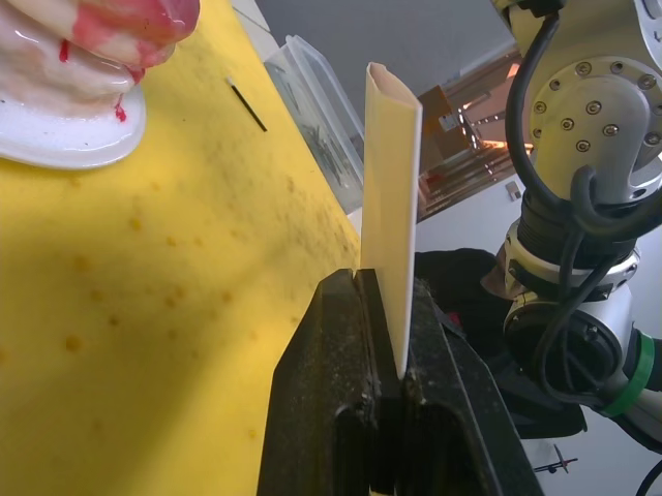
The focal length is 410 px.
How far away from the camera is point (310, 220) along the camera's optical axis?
13.31 inches

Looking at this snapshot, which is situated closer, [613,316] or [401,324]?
[401,324]

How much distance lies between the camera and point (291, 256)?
27.5 centimetres

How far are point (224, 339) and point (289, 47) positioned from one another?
1.179 feet

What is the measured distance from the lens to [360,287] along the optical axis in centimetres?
7.9

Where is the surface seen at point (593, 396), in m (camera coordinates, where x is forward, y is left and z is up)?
(0.255, -0.164, -0.090)

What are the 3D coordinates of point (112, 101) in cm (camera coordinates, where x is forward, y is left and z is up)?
(15.3, 8.3, 5.6)

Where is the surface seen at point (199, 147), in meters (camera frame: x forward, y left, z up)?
(0.232, 0.075, 0.059)

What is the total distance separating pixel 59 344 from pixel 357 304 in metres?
0.093

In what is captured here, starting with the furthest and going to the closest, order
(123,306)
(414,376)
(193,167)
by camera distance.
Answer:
(193,167) → (123,306) → (414,376)

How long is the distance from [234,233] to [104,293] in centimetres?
9.5

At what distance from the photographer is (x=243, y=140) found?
291 mm

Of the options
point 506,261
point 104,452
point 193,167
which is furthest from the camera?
point 506,261

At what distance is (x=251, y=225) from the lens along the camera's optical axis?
246 millimetres

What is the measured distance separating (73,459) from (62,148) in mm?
97

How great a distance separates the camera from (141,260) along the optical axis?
0.512 ft

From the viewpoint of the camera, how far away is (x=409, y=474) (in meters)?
0.061

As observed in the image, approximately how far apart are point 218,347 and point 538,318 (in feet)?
0.616

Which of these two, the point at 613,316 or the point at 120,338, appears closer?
the point at 120,338

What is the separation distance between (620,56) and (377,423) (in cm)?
19.2

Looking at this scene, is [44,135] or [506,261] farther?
[506,261]

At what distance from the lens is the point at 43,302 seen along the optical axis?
11.7cm

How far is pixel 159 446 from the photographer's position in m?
0.129
